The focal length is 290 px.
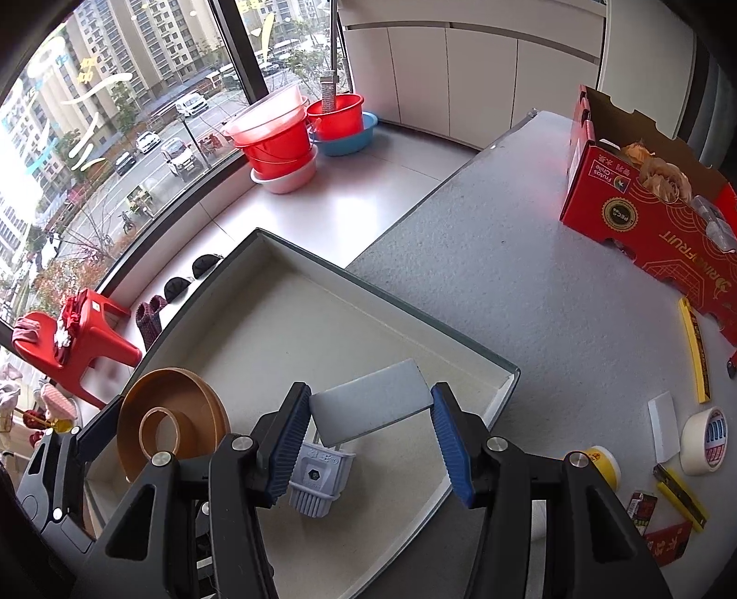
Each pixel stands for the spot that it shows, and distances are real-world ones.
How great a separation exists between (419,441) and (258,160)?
1.222 m

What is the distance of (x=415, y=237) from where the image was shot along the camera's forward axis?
0.729 feet

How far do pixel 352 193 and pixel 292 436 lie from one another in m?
1.134

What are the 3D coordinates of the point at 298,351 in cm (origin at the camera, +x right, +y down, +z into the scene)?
(-4.7, 3.4, 18.3)

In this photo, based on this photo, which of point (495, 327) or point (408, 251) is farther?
point (408, 251)

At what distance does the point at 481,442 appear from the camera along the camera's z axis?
7.3 centimetres

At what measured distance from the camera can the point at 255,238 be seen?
0.209 m

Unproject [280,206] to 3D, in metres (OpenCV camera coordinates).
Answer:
(-0.380, -0.408, 1.155)

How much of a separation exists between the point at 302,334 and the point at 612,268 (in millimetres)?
262

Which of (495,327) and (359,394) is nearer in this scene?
(359,394)

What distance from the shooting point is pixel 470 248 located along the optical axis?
8.22 inches

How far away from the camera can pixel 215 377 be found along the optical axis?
18.1 centimetres

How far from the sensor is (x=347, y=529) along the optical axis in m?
0.120

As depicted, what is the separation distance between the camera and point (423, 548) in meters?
0.111

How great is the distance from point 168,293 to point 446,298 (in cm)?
82.8

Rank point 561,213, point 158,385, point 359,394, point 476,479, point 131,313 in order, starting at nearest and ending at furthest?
1. point 476,479
2. point 359,394
3. point 158,385
4. point 561,213
5. point 131,313

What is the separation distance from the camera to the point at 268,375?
17.7 centimetres
